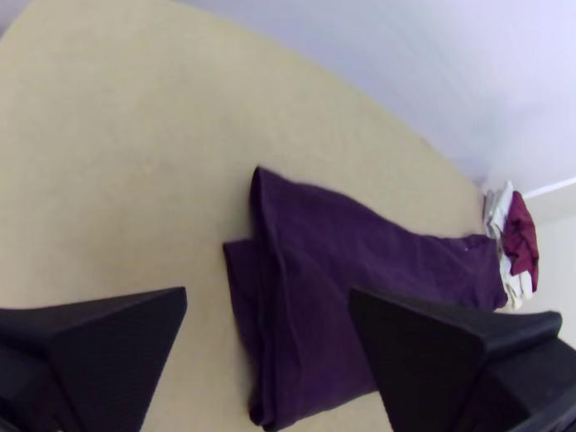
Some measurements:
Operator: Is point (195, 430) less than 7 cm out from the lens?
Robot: No.
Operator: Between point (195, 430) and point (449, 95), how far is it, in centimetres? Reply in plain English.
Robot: The distance from point (449, 95) to point (195, 430) is 62.2 cm.
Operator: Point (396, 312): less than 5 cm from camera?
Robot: No.
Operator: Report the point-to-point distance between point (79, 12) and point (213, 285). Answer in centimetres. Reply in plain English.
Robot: The estimated distance from point (213, 285) to point (79, 12) is 27.6 cm.
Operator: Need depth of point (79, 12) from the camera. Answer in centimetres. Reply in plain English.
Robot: The distance from the camera to point (79, 12) is 15.7 cm.
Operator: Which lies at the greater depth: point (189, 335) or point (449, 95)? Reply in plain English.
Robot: Seen from the camera, of point (189, 335) and point (449, 95) the further one is point (449, 95).
